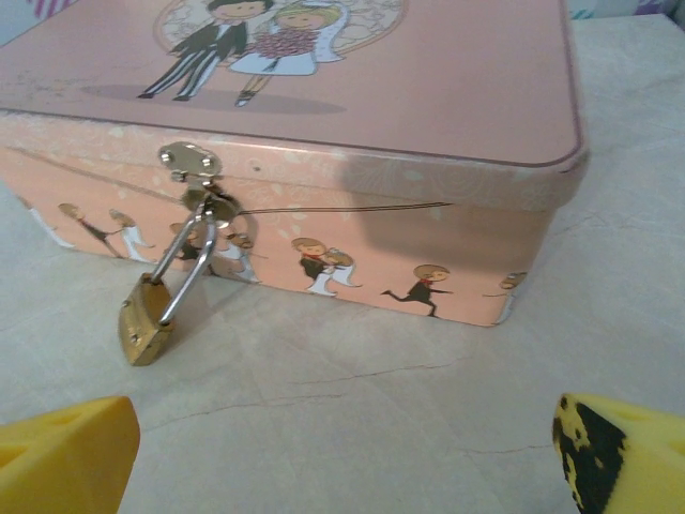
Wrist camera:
Q: The surface at column 644, row 112 is it farther from camera than the padlock seen at column 146, row 326? Yes or no?
A: Yes
Q: How far from the surface at column 644, row 112 is the surface at column 188, row 180 in metres?
A: 0.287 meters
Q: Can you tell how far the surface at column 177, row 428 is from the camera in metres?
A: 0.160 meters
Q: From where the camera stands, is the surface at column 350, row 244 or the surface at column 430, row 203 closer?
A: The surface at column 430, row 203
Q: What's the range from the camera to the surface at column 124, row 149 in metres?
A: 0.148 meters
Q: Camera distance of the surface at column 188, row 180 in metres?
A: 0.149 meters
Q: Camera distance of the surface at column 542, row 285 in metres?
A: 0.191 meters
